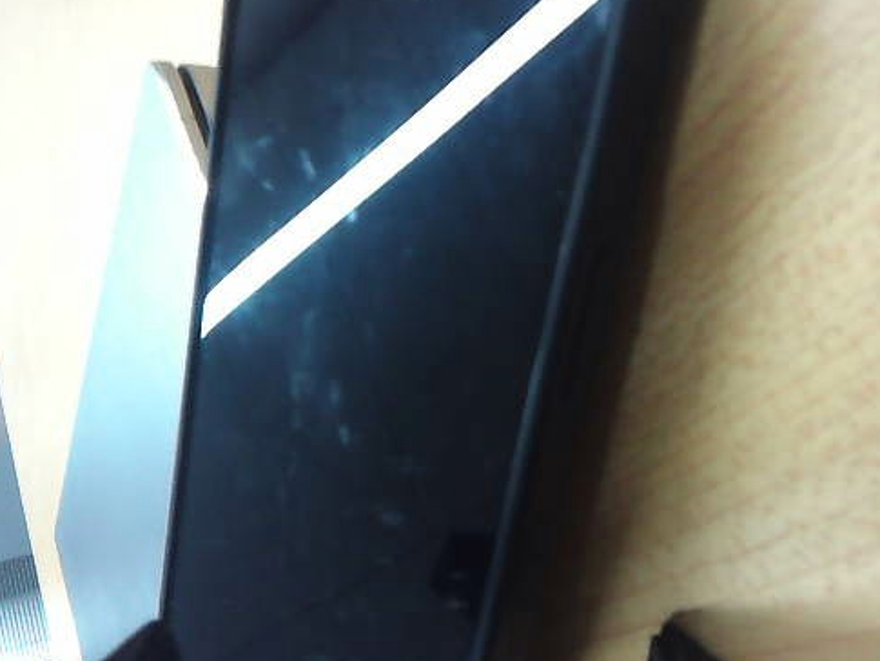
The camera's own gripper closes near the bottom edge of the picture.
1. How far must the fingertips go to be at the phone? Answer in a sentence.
The distance from the fingertips to the phone is 6.8 centimeters.
